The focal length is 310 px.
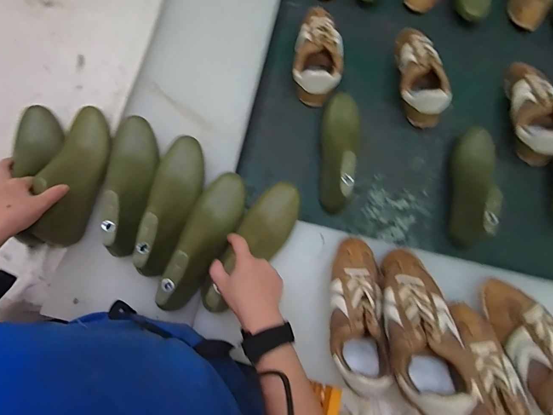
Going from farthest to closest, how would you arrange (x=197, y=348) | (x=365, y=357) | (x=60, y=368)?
1. (x=365, y=357)
2. (x=197, y=348)
3. (x=60, y=368)

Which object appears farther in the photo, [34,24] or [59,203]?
[34,24]

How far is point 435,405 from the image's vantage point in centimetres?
39.9

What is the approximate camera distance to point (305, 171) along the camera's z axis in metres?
0.654

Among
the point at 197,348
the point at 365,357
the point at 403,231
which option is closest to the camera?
the point at 197,348

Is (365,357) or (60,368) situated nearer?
(60,368)

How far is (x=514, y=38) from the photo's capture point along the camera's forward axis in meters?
0.804

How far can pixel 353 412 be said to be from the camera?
87.3 centimetres

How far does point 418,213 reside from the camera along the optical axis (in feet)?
2.126

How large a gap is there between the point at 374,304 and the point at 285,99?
438mm

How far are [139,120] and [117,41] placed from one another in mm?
218

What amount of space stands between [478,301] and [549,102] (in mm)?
445

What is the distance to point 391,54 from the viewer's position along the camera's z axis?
2.415ft

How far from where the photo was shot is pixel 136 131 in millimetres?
528

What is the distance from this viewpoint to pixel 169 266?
1.413 feet

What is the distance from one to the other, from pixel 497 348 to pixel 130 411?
0.527 m

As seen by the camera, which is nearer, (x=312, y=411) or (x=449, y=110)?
(x=312, y=411)

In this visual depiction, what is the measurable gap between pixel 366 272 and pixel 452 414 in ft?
0.643

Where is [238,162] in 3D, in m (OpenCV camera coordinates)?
(-0.077, -0.087, 0.605)

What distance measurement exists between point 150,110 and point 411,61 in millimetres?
529

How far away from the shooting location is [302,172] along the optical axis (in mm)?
654

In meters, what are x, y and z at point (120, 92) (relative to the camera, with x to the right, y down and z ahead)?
(-0.307, -0.226, 0.586)

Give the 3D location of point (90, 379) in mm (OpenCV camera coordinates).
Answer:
(-123, 113, 195)
